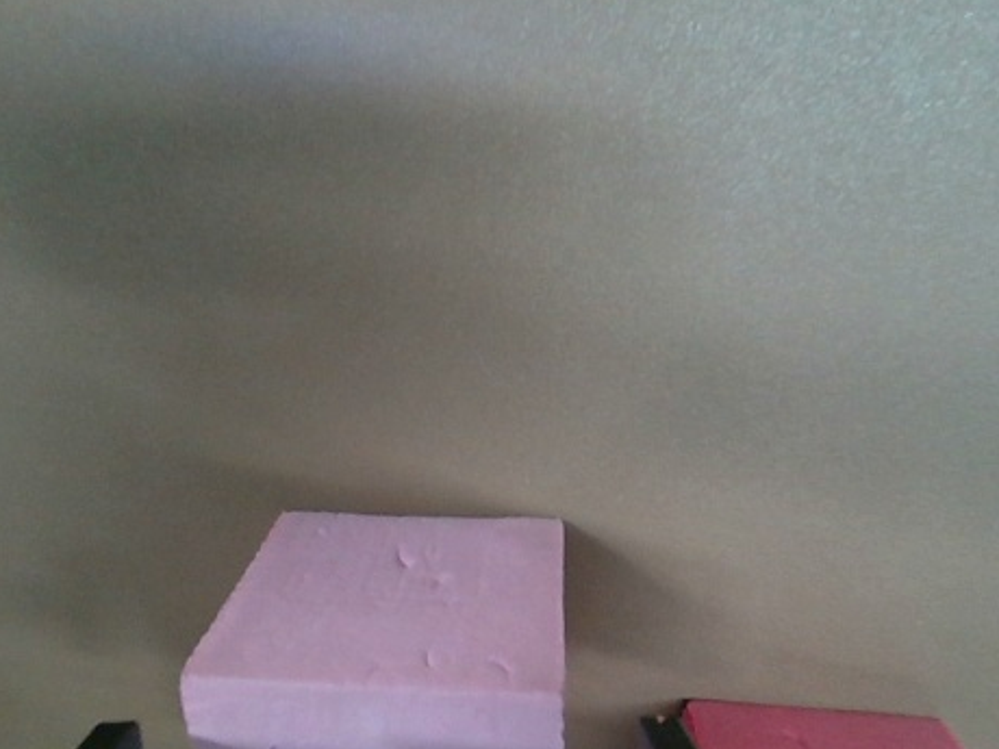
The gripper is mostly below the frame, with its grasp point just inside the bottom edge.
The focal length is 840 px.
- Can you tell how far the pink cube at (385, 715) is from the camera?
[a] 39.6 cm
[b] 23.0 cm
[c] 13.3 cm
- [c] 13.3 cm
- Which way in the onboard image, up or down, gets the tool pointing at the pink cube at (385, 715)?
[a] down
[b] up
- [b] up
